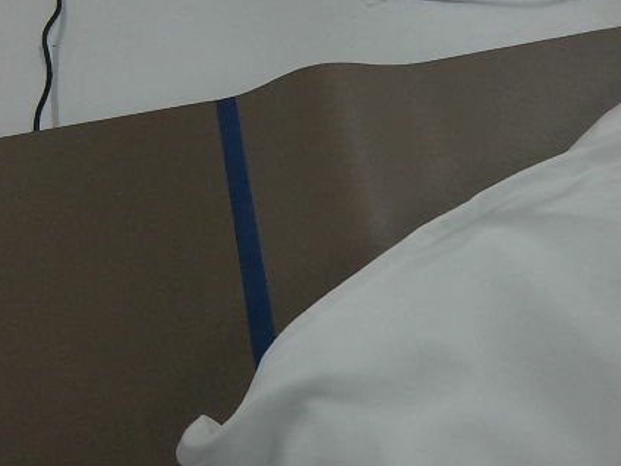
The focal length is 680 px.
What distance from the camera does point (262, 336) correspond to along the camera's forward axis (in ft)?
0.924

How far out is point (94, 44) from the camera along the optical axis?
533 millimetres

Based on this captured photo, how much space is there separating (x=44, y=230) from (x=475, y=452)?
210 mm

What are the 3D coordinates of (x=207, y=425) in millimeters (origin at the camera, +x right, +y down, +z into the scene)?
(-37, 70, 252)

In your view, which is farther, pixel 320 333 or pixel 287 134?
pixel 287 134

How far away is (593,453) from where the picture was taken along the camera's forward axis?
0.803 ft

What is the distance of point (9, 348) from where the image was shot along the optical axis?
0.952 ft

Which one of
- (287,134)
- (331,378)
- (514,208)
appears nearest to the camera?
(331,378)

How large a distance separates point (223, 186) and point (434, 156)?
101 millimetres

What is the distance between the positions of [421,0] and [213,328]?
35.4 centimetres

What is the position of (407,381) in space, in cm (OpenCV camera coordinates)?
(3.7, 5.6, 25.7)

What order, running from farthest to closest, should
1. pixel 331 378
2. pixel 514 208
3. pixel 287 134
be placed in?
pixel 287 134, pixel 514 208, pixel 331 378

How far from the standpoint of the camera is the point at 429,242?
28.7 centimetres

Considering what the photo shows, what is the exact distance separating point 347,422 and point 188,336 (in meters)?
0.078

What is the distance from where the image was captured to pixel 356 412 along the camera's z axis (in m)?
0.250

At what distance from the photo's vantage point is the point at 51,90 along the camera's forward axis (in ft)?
1.676

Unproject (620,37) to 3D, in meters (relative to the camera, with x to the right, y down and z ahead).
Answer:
(0.166, -0.105, 0.351)

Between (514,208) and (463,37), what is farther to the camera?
(463,37)

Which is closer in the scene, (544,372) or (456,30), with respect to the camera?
(544,372)

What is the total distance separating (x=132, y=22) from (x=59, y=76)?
7.2cm

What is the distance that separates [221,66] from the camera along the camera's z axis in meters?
0.509

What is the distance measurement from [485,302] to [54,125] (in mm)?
346

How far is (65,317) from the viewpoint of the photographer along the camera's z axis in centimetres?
29.5
